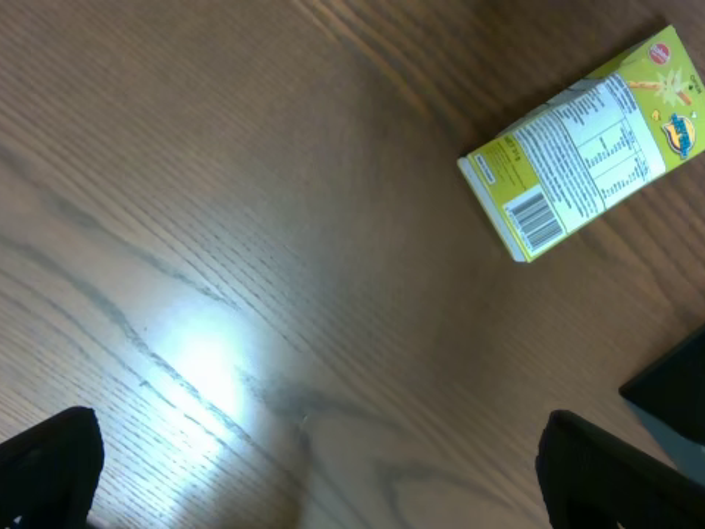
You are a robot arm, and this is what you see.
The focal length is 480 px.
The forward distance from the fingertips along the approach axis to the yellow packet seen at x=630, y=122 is 8.9 inches.
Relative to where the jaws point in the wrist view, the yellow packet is 0.9 inches up.
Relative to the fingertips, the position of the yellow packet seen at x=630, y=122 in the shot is higher.
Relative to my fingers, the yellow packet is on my right.
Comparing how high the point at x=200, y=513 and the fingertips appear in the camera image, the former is lower.
